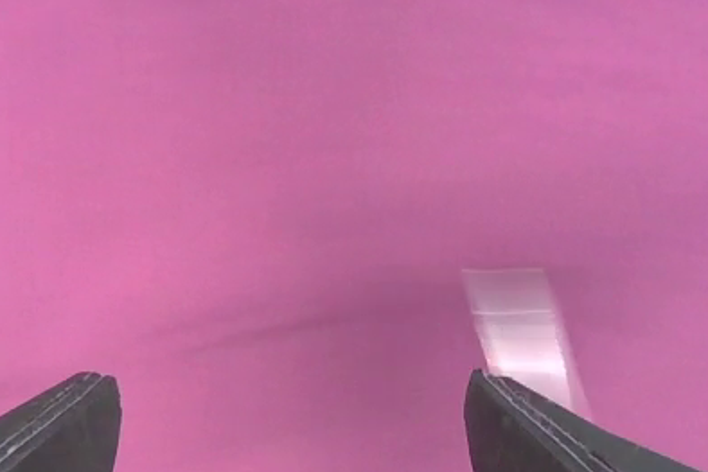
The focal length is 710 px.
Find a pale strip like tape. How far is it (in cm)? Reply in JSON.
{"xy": [513, 322], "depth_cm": 33.6}
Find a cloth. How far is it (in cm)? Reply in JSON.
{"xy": [261, 133], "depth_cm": 31.2}
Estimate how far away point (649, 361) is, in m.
0.349
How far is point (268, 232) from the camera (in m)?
0.316
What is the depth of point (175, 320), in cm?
31.3
